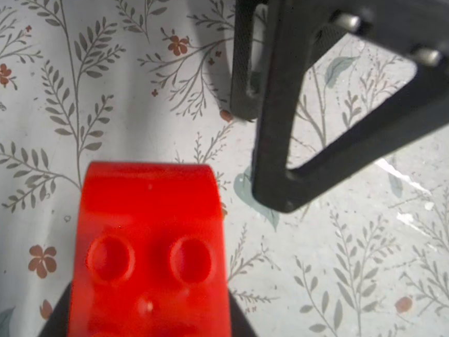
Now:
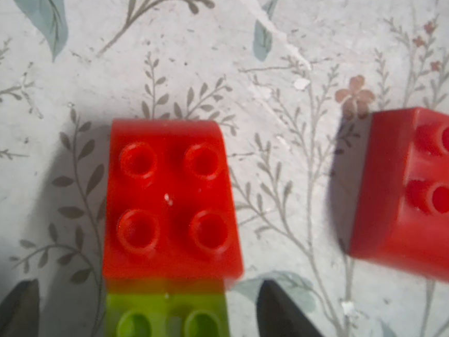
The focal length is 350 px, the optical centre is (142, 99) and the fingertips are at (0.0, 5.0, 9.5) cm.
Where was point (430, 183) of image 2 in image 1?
out of view
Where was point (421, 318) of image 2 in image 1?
out of view
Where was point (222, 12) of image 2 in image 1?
[365, 173]
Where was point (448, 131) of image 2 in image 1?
out of view
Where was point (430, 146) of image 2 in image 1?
out of view
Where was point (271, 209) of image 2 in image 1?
[439, 293]
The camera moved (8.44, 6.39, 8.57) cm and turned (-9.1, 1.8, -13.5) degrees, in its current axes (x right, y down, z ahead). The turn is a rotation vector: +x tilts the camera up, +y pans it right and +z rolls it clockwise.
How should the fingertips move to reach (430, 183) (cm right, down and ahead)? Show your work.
Match in image 1: out of view, so can't triangulate
Depth by eye ≈ 9.9 cm
Right of the camera ≈ 8.2 cm
Down from the camera ≈ 2.2 cm
Offset = (right, down, depth) - fingertips = (8.2, 2.2, 9.9) - (0.0, 5.0, 9.5) = (8.2, -2.8, 0.4) cm
Between the fingers? no
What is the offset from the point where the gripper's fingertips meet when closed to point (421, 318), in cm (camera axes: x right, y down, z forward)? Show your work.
Match in image 1: out of view, so can't triangulate
Depth by eye ≈ 11.7 cm
Right of the camera ≈ 9.3 cm
Down from the camera ≈ 6.9 cm
Offset = (right, down, depth) - fingertips = (9.3, 6.9, 11.7) - (0.0, 5.0, 9.5) = (9.3, 1.9, 2.2) cm
Between the fingers? no
